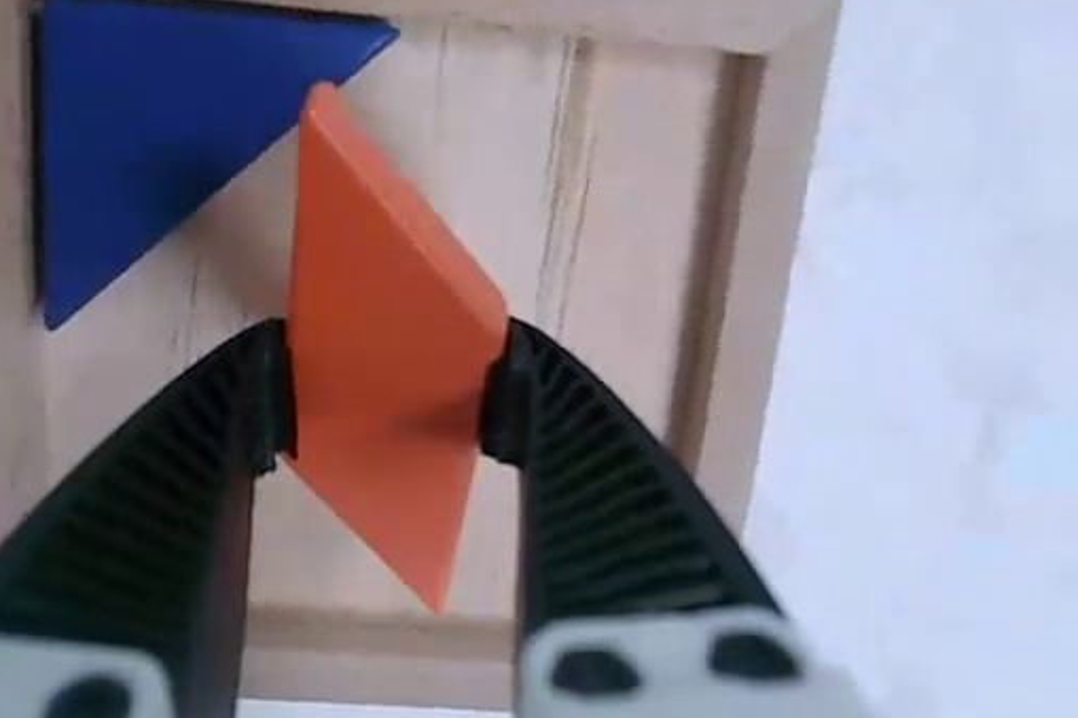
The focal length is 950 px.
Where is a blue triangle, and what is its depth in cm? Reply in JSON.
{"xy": [149, 119], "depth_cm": 13.4}
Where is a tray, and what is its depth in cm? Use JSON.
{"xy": [771, 270], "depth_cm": 14.5}
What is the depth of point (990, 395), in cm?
15.6
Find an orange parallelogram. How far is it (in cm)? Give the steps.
Position in the image: (369, 270)
Endpoints: (287, 342), (500, 356)
Span in pixels = sqrt((500 - 287)**2 + (356 - 342)**2) = 213 px
Actual span ~ 2.8 cm
Distance = focal length * actual span / span in pixels = 950 * 2.8 / 213 = 12.5 cm
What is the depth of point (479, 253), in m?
0.15
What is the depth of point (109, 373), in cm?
14.8
